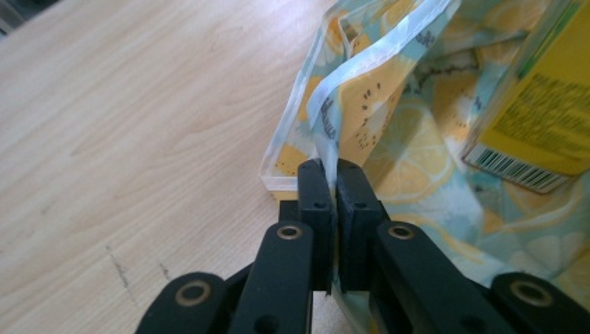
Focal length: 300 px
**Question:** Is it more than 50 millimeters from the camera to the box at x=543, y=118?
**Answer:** yes

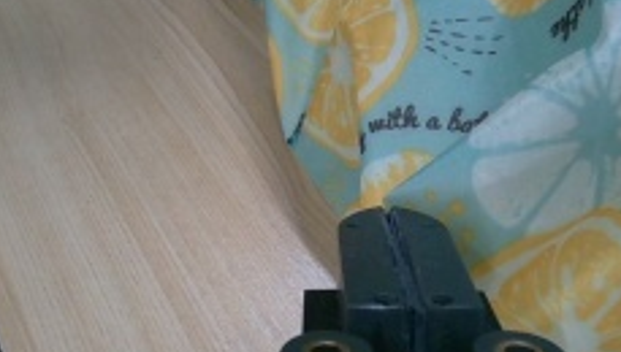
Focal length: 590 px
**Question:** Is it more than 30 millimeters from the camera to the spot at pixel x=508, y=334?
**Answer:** yes

